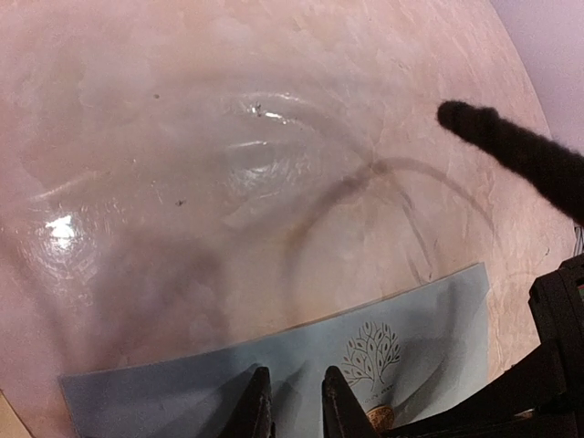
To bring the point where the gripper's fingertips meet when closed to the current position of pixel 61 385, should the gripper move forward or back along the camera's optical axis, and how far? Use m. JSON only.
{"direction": "back", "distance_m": 0.028}

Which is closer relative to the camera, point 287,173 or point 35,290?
point 35,290

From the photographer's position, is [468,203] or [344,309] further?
[468,203]

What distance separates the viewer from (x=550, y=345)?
79 millimetres

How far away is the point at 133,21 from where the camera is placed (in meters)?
0.09

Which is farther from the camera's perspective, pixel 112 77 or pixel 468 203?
pixel 468 203

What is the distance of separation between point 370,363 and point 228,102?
11.6 cm

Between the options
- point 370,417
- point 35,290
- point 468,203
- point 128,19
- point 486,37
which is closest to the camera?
point 35,290

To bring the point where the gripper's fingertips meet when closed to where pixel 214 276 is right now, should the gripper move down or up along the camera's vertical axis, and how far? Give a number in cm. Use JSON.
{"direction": "up", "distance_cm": 3.3}

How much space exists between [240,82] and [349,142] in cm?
5.3

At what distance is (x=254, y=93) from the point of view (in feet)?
0.38

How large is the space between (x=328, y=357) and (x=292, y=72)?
0.373ft

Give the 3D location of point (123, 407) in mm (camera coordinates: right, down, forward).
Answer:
(-49, 55, 74)

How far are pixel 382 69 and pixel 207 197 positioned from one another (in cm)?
12.3

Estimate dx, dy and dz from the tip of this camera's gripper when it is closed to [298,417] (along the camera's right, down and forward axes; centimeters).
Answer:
(0.1, 2.0, 0.7)

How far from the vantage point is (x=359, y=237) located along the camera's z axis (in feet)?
0.42

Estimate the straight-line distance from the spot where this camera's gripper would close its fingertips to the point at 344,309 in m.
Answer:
0.04

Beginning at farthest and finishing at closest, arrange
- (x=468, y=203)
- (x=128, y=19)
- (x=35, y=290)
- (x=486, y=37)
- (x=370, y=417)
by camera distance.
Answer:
(x=486, y=37) > (x=468, y=203) > (x=370, y=417) > (x=128, y=19) > (x=35, y=290)

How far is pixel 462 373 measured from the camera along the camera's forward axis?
0.514ft

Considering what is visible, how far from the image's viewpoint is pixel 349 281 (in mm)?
124

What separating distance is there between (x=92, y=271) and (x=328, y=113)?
10.7 centimetres

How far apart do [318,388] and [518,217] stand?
0.24 meters

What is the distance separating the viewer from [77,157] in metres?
0.08

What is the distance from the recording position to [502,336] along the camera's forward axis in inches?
7.70

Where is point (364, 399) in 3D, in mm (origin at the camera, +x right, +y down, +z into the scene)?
(29, 74, 117)

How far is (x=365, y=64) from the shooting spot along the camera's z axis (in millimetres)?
153

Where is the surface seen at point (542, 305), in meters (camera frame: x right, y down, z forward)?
(0.093, 0.032, 0.092)
